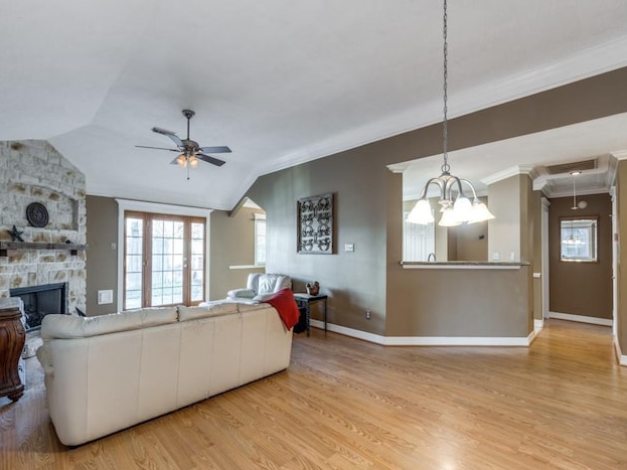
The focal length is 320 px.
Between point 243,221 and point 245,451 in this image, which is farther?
point 243,221

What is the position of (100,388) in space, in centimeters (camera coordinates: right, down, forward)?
(-138, 99, 209)

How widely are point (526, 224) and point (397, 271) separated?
1984mm

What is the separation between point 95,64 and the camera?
8.79 feet

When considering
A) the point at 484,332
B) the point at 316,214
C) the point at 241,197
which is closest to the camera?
the point at 484,332

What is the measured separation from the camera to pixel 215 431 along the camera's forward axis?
2.25 metres

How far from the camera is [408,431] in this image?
225 centimetres

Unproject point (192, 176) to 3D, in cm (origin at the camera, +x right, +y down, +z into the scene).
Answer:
(-232, -112, 618)

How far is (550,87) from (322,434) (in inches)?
139

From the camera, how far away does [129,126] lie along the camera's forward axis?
4.37 m

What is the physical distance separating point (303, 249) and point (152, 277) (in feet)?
10.3

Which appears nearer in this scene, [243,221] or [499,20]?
[499,20]

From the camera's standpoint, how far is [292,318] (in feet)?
10.7

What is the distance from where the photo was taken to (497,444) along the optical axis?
2094mm

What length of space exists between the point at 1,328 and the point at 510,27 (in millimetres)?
4574

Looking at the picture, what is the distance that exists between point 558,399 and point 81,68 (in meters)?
4.86

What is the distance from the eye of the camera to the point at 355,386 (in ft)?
9.68

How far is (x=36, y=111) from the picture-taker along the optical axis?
126 inches

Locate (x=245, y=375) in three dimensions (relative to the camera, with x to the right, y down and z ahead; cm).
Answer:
(-62, 127, 290)

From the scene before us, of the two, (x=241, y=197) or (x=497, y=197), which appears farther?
(x=241, y=197)

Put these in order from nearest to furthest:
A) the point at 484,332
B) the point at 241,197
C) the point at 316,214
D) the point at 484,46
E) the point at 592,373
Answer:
the point at 484,46 → the point at 592,373 → the point at 484,332 → the point at 316,214 → the point at 241,197

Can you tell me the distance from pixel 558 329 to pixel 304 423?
4852 millimetres

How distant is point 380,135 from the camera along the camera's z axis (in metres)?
4.30
